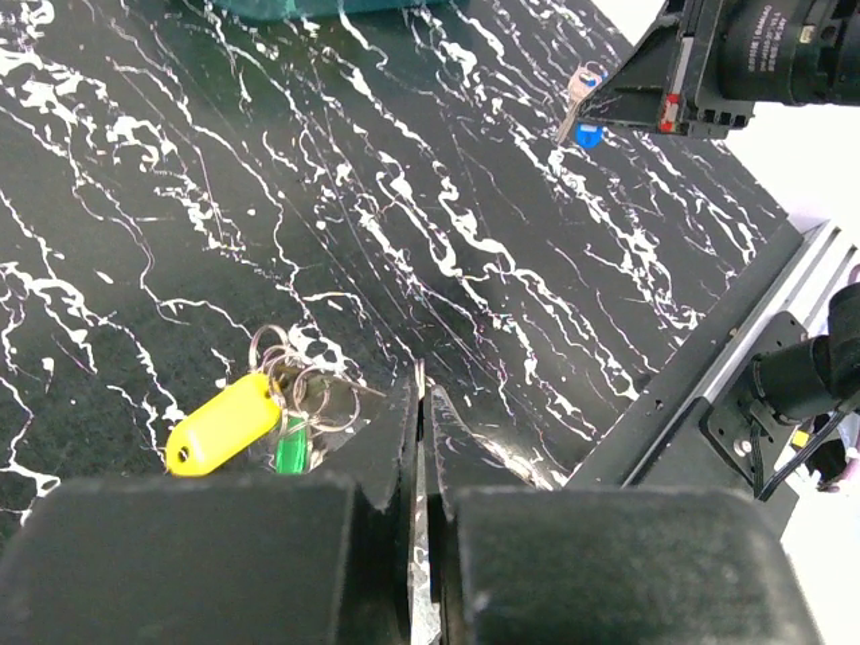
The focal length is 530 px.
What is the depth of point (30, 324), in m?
0.290
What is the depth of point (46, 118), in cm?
34.0
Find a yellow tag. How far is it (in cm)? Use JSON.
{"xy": [243, 413], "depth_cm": 30.0}
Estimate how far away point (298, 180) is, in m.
0.391
